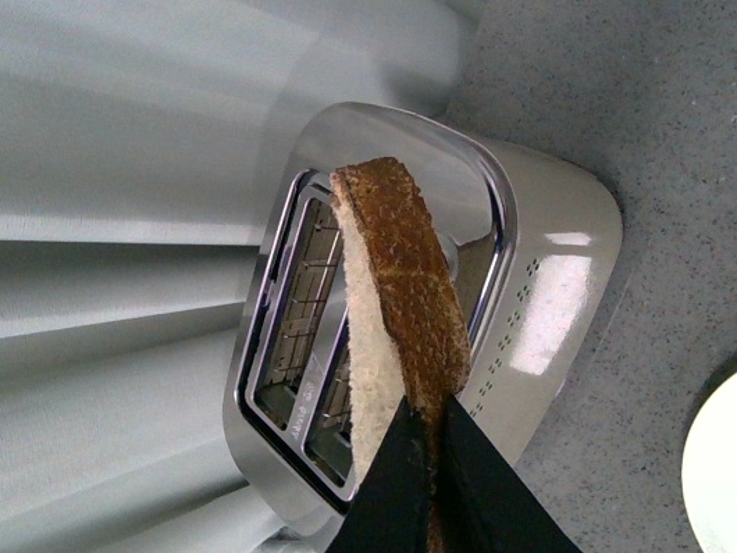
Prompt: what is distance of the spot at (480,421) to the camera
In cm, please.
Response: 29.8

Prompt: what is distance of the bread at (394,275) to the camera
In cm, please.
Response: 9.9

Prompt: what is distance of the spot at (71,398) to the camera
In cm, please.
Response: 35.6

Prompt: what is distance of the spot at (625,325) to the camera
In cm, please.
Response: 37.8

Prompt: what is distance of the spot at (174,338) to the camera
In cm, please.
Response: 42.1

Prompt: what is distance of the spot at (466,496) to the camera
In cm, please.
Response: 7.3

